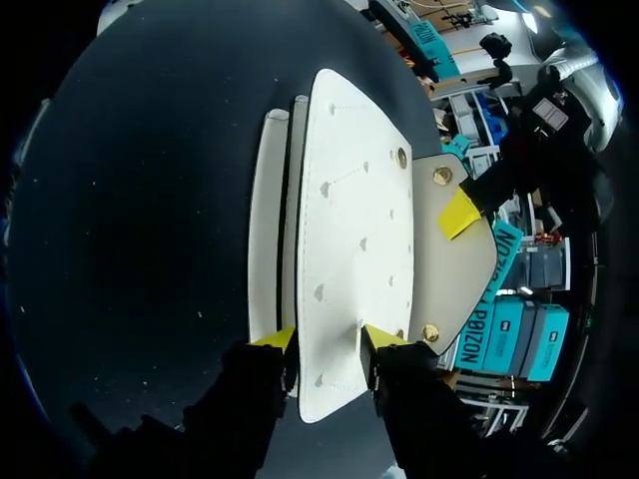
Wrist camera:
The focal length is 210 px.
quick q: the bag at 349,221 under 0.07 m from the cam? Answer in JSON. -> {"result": false}
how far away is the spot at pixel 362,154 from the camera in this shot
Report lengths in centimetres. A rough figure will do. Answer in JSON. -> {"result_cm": 12}
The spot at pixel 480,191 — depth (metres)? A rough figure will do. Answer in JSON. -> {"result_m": 0.12}
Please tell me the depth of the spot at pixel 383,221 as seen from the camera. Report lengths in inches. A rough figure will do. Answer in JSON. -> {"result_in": 5}
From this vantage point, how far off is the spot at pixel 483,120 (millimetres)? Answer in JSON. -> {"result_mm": 2048}
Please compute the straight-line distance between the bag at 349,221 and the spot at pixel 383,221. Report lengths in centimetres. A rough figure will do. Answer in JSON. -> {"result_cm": 4}
